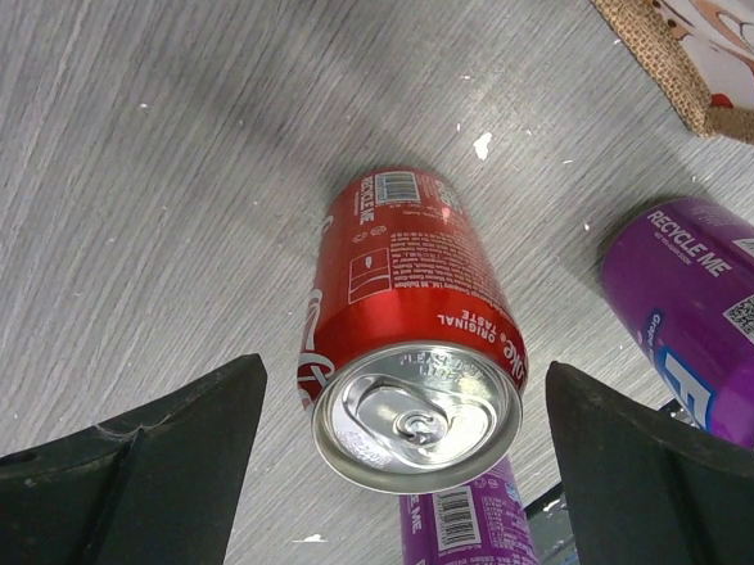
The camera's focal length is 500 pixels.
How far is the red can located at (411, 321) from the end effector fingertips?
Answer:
Estimated at 3.4 cm.
